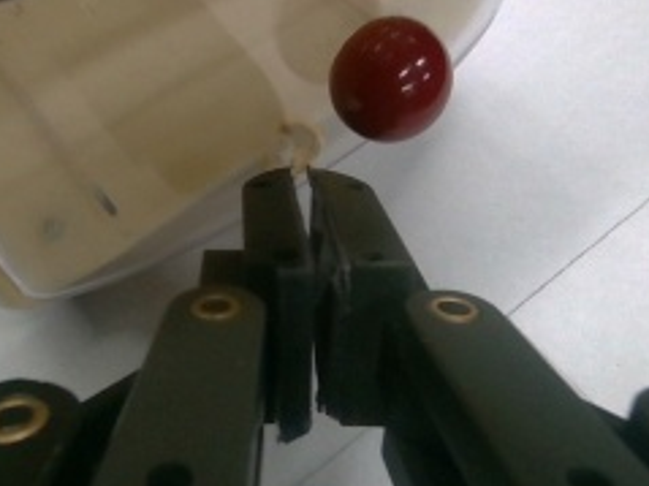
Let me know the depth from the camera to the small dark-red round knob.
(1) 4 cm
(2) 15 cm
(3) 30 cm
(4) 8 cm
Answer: 4
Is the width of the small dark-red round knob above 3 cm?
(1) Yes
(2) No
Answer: 2
